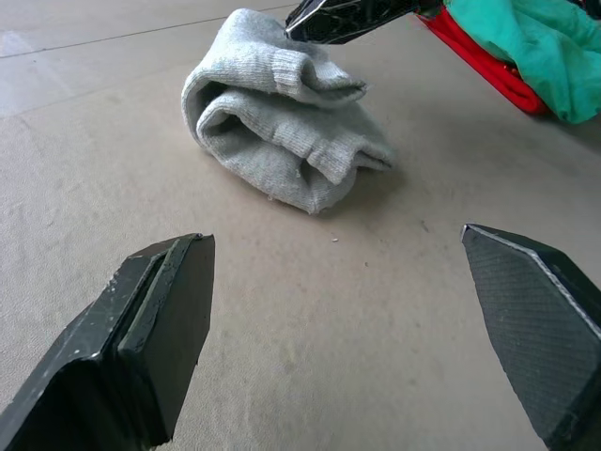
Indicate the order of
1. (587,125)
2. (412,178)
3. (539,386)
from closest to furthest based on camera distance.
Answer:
(539,386), (412,178), (587,125)

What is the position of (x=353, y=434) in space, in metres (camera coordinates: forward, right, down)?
(0.130, 0.019, 0.075)

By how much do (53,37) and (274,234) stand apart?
19.0 cm

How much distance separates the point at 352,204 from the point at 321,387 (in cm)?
10.2

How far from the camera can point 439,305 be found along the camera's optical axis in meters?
0.177

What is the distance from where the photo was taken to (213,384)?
0.418 feet

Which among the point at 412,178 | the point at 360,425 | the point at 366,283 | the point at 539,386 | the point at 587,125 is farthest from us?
the point at 587,125

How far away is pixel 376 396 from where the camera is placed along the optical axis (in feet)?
0.462

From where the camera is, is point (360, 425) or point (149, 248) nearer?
point (149, 248)

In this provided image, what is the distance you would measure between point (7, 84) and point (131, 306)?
20.0 centimetres

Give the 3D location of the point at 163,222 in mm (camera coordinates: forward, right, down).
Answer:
(167, -62, -1)

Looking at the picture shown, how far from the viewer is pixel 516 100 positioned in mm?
339

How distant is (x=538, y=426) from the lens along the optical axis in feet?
0.218

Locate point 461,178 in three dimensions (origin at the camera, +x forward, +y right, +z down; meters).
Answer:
(0.246, 0.107, -0.031)

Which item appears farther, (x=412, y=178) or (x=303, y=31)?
(x=412, y=178)

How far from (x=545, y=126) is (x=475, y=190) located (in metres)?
0.151

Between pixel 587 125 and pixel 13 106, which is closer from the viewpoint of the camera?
pixel 13 106

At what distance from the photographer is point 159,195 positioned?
17.5cm

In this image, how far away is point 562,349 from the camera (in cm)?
6.3

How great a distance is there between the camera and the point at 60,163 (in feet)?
0.564

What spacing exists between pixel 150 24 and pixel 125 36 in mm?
24

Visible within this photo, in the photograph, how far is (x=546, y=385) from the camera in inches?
2.60
